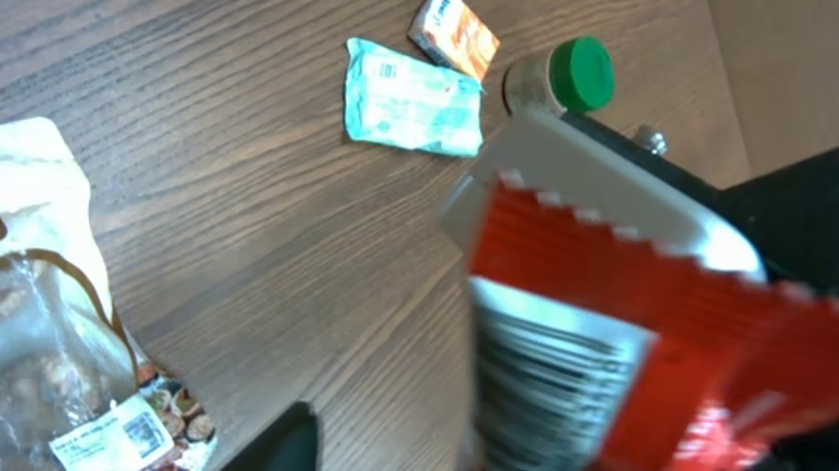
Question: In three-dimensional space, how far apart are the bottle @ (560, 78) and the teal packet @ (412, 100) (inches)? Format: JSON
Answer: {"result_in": 5.4}

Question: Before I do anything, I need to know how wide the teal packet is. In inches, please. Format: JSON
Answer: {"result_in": 2.8}

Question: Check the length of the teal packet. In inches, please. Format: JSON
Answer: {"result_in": 4.5}

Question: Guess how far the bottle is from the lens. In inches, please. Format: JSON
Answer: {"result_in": 17.6}

